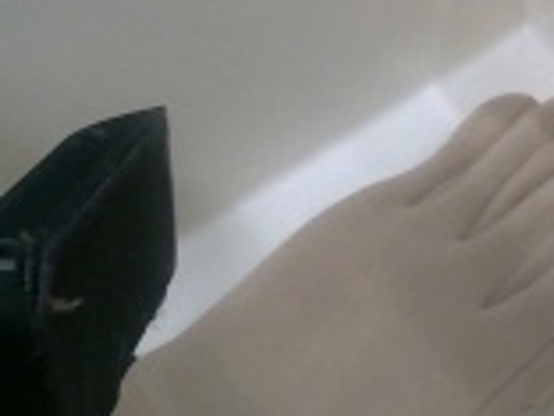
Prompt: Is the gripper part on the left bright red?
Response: No, the gripper part on the left is black or very dark, not bright red.

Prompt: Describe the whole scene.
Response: A dark, angular gripper part reaches in from the left of a slightly blurry photo. A smooth beige item with finger-like folds, probably a glove, fills much of the lower right. Behind them is a plain grey area with a bright white band running diagonally across it.

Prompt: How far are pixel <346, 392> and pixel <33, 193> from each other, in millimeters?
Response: 179mm

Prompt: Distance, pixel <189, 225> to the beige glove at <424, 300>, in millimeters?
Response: 111mm

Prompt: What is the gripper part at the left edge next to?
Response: It is next to a beige, hand-like item that looks like a glove, which lies to its right.

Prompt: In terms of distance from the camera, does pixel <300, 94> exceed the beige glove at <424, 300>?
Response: Yep

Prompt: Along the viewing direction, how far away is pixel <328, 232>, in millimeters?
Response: 246mm

